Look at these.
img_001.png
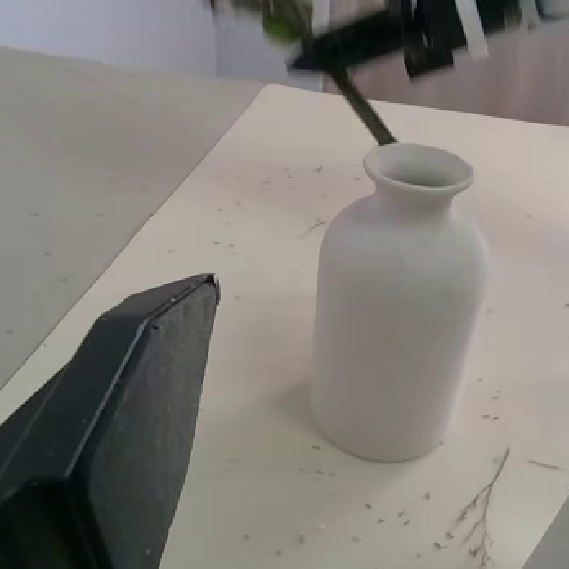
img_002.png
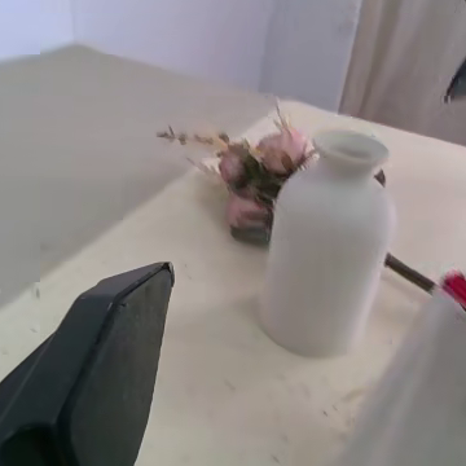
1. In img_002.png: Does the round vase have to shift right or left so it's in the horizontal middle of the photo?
Left.
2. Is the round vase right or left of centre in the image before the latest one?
Right.
